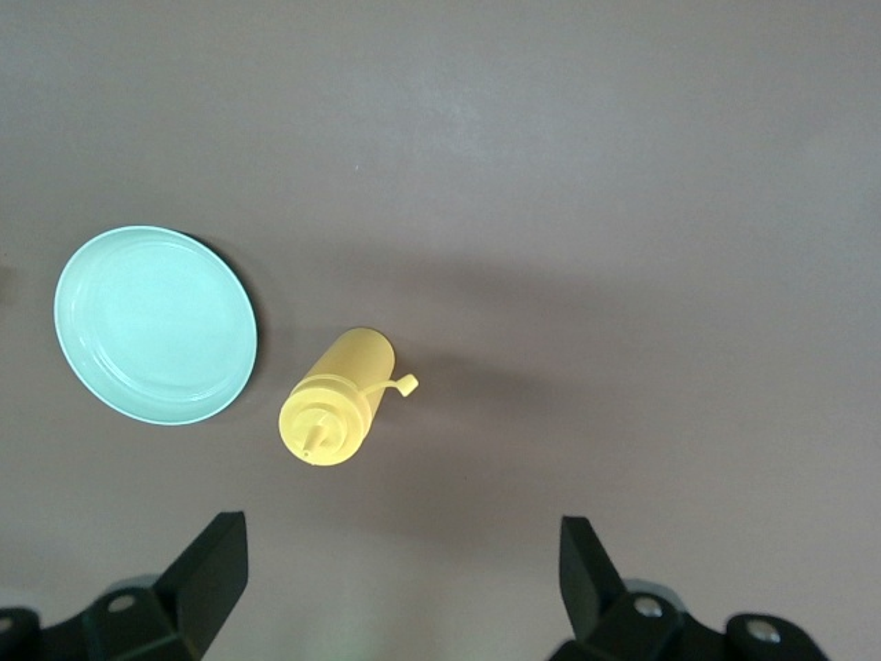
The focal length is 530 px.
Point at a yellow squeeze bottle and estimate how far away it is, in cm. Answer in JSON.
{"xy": [325, 419], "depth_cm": 37.2}
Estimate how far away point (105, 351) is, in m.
0.537
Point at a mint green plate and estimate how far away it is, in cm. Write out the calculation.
Pixel: (154, 317)
Edges: (79, 249), (231, 401)
Size in the image = sqrt((231 - 79)^2 + (401 - 249)^2) = 215 px
Real size: about 19.9 cm
Depth = focal length * real size / size in the image = 530 * 19.9 / 215 = 49.1 cm
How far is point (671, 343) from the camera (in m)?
0.518
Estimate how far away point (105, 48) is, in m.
0.470
